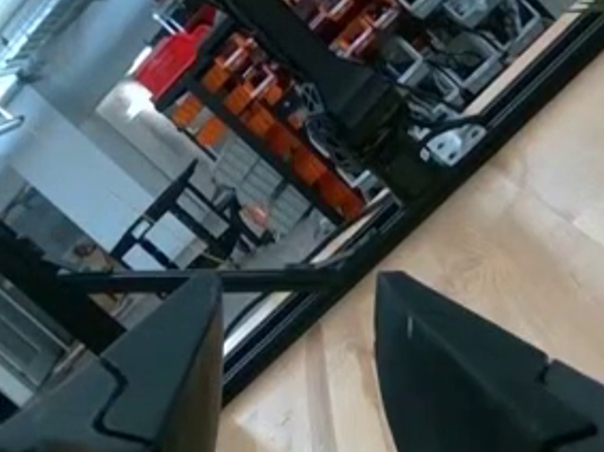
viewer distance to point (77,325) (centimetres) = 74.3
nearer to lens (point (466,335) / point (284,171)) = point (466,335)
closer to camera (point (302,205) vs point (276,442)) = point (276,442)
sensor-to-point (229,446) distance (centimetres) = 68.9
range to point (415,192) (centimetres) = 72.1
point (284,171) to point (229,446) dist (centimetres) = 212.4
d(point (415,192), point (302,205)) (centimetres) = 225.2
